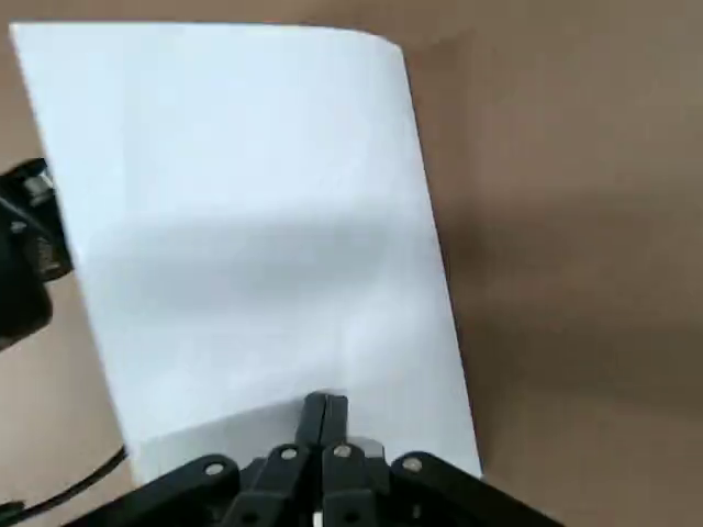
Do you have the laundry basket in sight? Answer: nope
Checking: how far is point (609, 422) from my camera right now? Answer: about 176 millimetres
